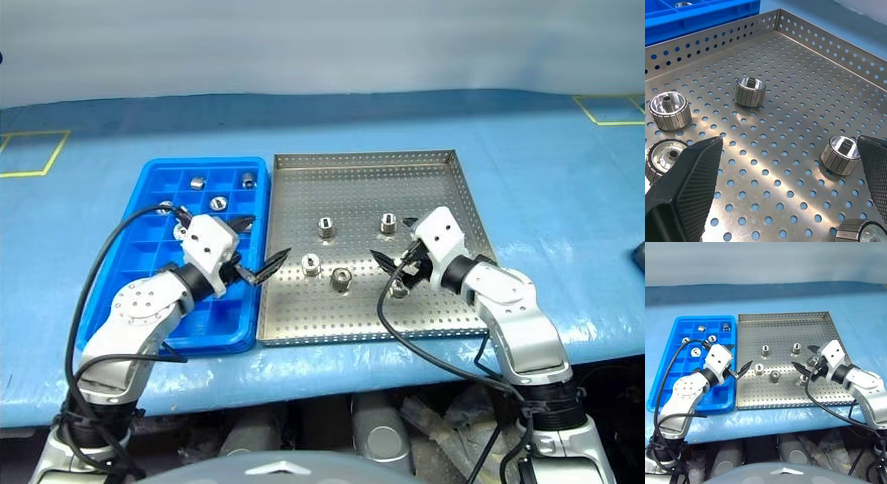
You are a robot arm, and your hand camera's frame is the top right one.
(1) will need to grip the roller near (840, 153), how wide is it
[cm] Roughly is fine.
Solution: 3 cm
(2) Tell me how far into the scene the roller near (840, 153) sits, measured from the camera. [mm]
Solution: 198 mm
